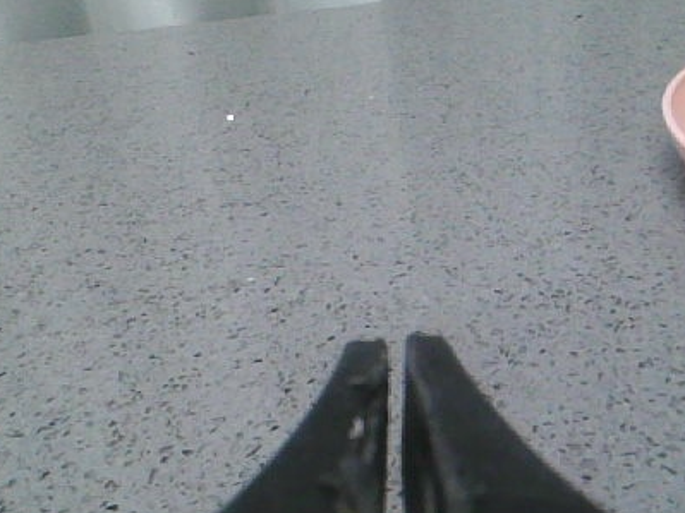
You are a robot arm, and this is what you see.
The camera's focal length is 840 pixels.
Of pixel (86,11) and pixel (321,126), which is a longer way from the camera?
Pixel (86,11).
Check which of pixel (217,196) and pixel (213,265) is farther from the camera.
Pixel (217,196).
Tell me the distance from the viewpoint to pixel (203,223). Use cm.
33.0 centimetres.
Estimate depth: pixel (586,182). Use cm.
31.7 centimetres.
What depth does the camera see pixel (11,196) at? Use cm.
37.9 centimetres.
